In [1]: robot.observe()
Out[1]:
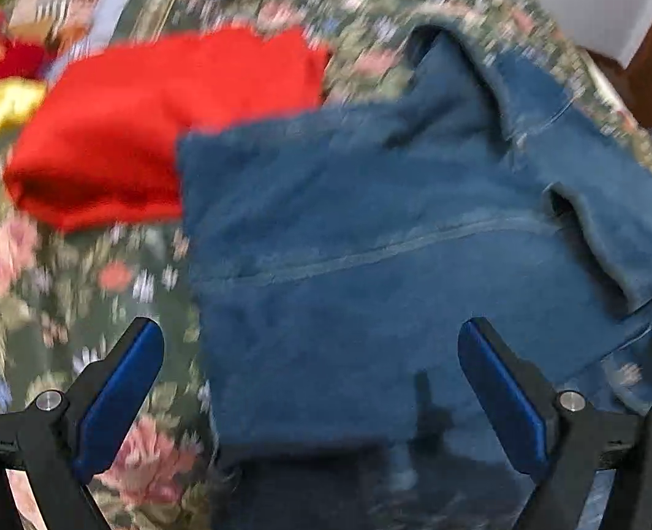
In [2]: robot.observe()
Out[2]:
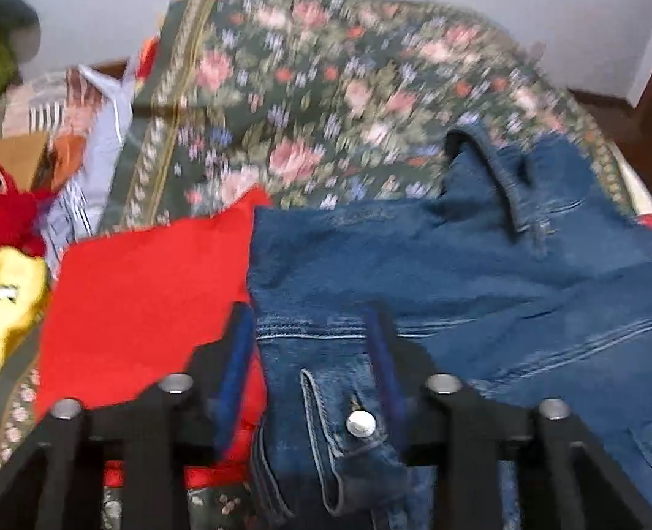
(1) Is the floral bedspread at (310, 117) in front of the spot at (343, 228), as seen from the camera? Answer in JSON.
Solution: {"result": false}
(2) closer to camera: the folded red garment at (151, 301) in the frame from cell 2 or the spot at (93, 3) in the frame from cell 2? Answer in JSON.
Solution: {"result": "folded red garment at (151, 301) in the frame from cell 2"}
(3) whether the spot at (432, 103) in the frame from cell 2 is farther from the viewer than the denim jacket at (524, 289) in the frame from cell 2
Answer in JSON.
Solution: {"result": true}
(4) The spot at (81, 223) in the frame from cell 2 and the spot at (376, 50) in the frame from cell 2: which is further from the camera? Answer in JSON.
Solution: {"result": "spot at (376, 50) in the frame from cell 2"}
